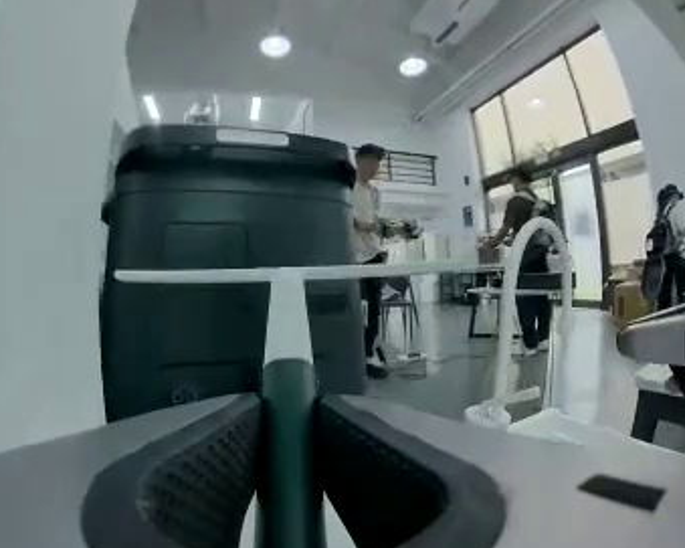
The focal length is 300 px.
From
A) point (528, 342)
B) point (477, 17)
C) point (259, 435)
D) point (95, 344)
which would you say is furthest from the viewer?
point (477, 17)

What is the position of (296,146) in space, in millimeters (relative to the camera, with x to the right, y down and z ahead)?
(-78, -227, 509)

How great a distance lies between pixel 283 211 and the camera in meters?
0.560

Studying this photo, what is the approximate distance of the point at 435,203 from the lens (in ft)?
20.840

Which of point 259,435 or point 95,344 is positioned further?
point 95,344

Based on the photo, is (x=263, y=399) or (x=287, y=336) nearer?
(x=263, y=399)

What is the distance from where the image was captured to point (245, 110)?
5010mm

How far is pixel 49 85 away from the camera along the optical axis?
154 millimetres

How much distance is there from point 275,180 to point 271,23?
5.306m

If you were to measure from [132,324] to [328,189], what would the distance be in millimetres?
461

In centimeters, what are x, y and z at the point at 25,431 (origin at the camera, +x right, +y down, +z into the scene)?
(-23.1, 13.0, 14.4)

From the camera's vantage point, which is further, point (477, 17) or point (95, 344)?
point (477, 17)

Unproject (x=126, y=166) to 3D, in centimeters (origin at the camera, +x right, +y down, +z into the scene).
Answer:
(-38.6, -19.2, 44.3)

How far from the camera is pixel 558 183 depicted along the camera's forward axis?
4.952 meters

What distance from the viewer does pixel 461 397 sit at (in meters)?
1.849

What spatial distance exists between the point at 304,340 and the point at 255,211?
1.467 ft

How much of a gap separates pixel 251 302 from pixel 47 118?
415mm

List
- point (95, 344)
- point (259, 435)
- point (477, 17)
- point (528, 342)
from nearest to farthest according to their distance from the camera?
point (259, 435)
point (95, 344)
point (528, 342)
point (477, 17)

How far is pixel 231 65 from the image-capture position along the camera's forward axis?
451.0cm

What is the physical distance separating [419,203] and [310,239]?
6145 millimetres

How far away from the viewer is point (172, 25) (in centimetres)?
353.8

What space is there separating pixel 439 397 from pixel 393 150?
17.966ft

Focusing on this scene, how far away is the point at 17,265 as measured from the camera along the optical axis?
147 mm
